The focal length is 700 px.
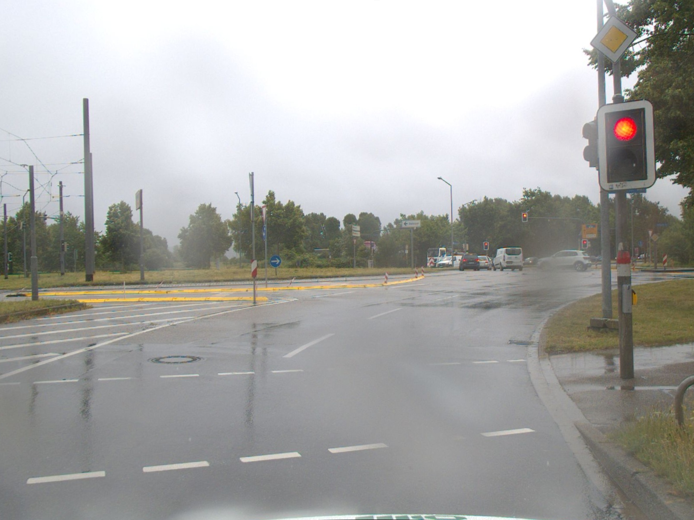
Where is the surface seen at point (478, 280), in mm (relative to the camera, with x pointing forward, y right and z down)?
(33265, 6299, 927)

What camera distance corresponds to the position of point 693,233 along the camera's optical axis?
65366mm

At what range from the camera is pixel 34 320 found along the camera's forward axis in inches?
633

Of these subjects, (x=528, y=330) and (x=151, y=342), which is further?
(x=528, y=330)

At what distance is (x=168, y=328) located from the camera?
14.5 meters

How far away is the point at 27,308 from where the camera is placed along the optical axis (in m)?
16.6

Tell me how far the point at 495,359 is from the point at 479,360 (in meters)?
0.24

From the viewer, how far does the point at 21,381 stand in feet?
27.5

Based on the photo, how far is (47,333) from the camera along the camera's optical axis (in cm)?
1348

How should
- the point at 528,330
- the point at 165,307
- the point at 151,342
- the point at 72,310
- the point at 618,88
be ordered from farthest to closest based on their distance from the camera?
the point at 165,307 > the point at 72,310 > the point at 528,330 > the point at 151,342 > the point at 618,88

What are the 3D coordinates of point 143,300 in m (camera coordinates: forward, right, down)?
(21.75, -6.22, 1.20)

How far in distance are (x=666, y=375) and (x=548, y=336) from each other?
3227 mm

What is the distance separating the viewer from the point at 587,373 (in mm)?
8686

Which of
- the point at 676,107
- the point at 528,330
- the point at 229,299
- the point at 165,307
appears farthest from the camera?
the point at 229,299

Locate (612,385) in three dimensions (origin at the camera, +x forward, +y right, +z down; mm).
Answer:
(8049, 3095, 1387)

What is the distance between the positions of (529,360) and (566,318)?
4.85 m

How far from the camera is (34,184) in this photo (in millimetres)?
18872

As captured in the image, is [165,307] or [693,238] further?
[693,238]

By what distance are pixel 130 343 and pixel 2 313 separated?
534cm

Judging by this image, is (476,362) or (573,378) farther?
(476,362)

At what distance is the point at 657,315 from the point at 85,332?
39.3ft

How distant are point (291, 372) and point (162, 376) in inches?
63.5

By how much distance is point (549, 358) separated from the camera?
10330 millimetres
